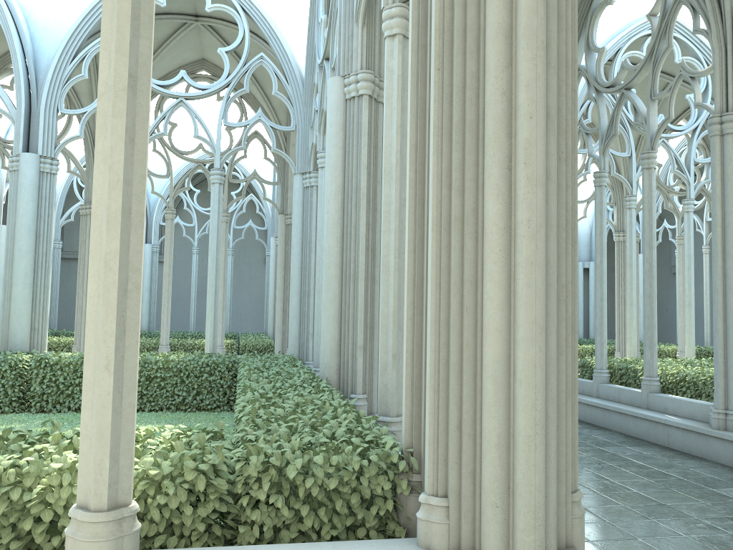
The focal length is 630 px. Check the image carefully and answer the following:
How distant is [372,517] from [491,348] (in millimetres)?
1064

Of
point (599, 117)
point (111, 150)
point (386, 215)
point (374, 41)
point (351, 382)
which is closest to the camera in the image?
point (111, 150)

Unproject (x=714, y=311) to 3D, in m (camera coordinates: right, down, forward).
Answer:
(4.10, 0.43, 7.48)

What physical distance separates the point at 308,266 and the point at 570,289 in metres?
8.33

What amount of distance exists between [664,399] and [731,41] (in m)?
4.62

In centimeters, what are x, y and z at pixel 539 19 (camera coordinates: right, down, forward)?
(72, -106, 264)

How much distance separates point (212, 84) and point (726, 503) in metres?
9.56

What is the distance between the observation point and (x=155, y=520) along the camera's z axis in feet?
9.31

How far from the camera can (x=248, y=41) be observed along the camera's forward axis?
11.1 m

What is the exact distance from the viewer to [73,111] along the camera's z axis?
415 inches

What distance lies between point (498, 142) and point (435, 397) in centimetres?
112

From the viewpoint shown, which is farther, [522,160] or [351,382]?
[351,382]

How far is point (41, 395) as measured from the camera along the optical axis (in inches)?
365

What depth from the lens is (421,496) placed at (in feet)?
8.96

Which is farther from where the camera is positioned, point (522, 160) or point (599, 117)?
point (599, 117)

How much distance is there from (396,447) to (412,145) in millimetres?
1525

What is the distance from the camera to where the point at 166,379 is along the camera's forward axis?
31.7ft

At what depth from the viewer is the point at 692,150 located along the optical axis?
1270cm

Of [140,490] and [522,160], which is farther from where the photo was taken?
[140,490]

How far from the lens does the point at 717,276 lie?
7.46 meters

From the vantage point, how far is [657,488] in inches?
238

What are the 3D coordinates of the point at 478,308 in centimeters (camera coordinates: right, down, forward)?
(47, 14, 268)

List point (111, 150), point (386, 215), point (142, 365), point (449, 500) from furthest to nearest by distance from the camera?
point (142, 365), point (386, 215), point (449, 500), point (111, 150)
